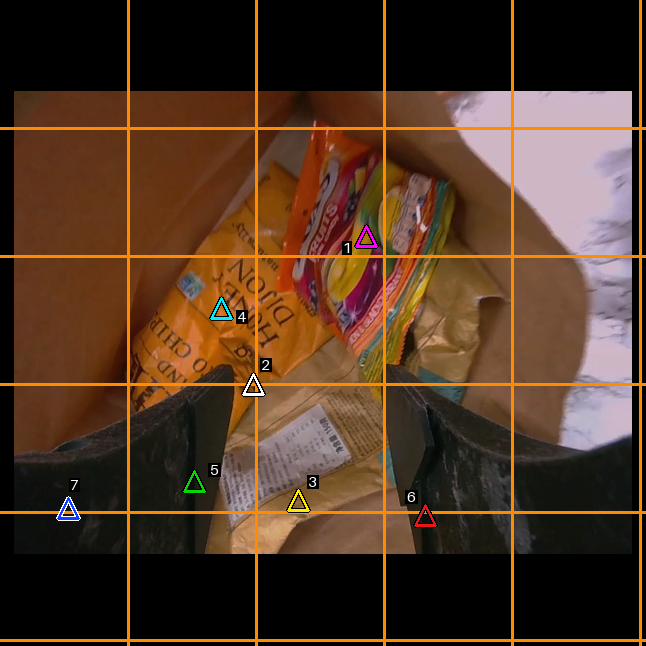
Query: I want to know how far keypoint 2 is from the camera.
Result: 0.309 m
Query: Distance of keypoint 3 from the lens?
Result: 0.227 m
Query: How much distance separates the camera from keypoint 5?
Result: 0.100 m
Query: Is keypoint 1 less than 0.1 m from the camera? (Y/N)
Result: N
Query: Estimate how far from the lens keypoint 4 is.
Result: 0.321 m
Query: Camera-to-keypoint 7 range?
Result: 0.054 m
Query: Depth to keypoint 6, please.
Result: 0.089 m
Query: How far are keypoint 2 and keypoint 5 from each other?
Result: 0.211 m
